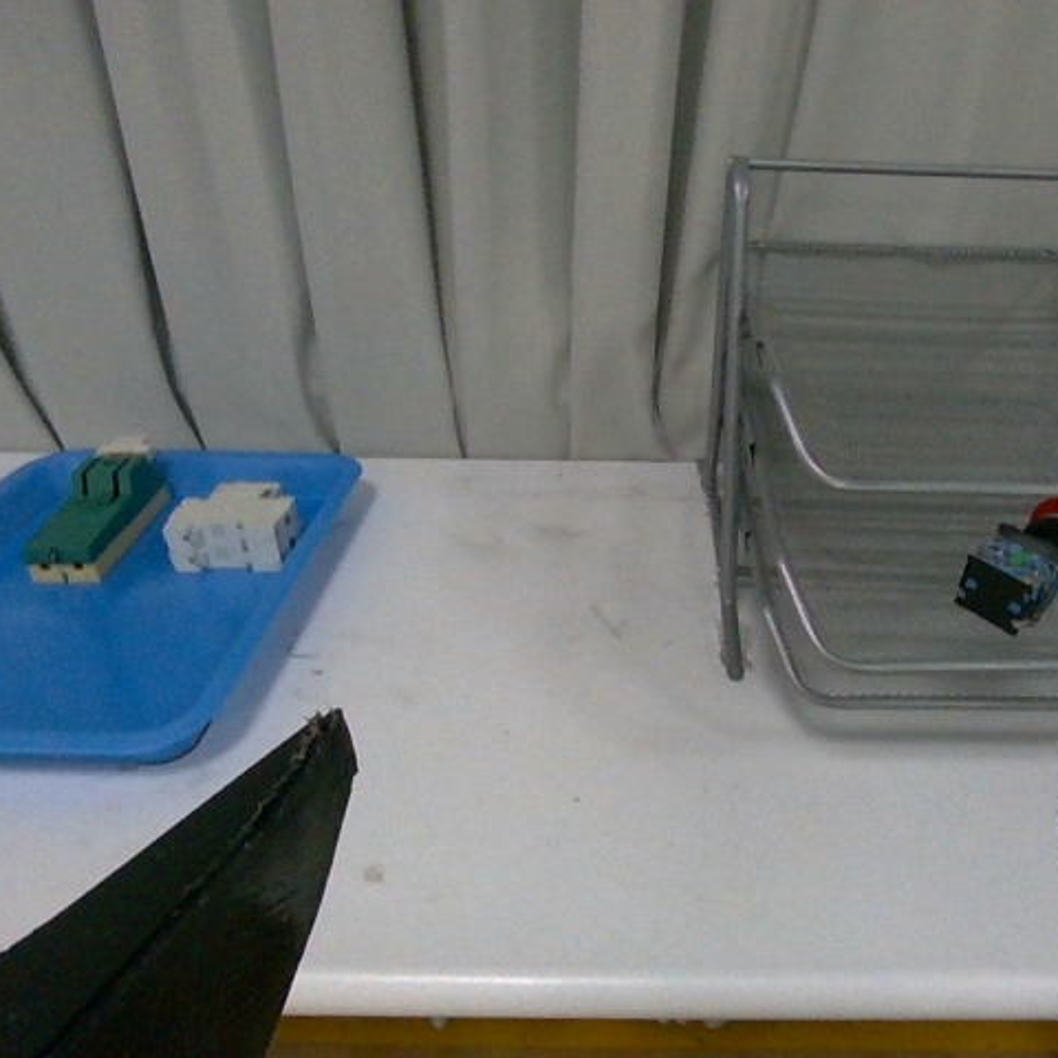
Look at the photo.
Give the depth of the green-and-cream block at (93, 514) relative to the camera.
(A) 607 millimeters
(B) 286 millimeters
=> (A) 607 millimeters
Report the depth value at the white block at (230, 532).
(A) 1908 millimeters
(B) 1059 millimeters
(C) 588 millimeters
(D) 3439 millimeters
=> (C) 588 millimeters
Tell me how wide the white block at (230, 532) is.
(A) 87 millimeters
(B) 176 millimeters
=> (A) 87 millimeters
